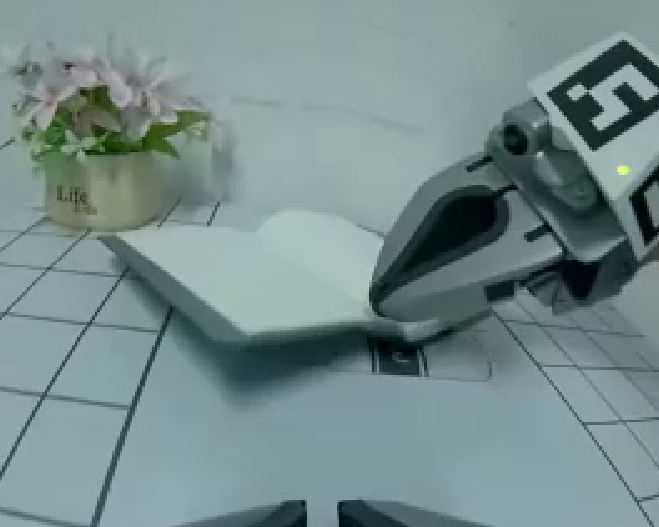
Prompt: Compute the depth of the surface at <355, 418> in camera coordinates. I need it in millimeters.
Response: 204 mm

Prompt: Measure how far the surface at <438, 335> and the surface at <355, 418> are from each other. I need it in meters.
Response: 0.130 m

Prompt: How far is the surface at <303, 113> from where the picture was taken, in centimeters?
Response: 48.8 cm

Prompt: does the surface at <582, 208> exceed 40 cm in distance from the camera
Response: no

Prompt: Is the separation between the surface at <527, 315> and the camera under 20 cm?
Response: no

